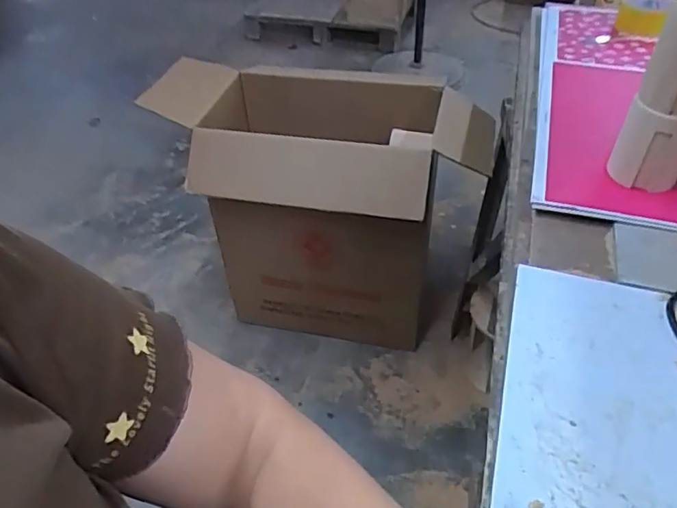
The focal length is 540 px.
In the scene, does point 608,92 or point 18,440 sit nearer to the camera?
point 18,440

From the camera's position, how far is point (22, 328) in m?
0.192

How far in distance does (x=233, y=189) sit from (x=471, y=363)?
69.5 centimetres

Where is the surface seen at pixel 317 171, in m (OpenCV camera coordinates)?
(-0.036, -0.147, 0.965)

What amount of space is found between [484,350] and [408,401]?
231 millimetres

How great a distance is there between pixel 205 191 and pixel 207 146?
3.35 inches

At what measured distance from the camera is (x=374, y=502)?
0.300 metres

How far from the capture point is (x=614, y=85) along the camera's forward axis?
99.3cm

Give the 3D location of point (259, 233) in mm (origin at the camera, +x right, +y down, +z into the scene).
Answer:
(-167, -43, 1143)

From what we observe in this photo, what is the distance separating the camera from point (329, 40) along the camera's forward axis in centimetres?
267.9

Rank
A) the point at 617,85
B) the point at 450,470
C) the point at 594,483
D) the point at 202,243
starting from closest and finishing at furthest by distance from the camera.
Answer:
the point at 594,483 → the point at 617,85 → the point at 450,470 → the point at 202,243

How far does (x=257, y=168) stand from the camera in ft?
3.300

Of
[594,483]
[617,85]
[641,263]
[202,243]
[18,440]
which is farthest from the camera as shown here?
[202,243]

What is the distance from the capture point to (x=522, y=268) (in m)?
0.574

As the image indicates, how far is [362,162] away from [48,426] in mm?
797

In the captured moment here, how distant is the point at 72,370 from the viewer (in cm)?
20.9

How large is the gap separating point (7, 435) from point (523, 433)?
381 millimetres

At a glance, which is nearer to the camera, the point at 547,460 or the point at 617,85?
the point at 547,460

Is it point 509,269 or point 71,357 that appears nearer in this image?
point 71,357

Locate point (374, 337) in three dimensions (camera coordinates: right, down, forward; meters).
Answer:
(0.089, 0.204, 1.329)

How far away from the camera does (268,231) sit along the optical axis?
1.118 meters

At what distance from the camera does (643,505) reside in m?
0.395

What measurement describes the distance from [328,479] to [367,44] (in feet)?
8.805
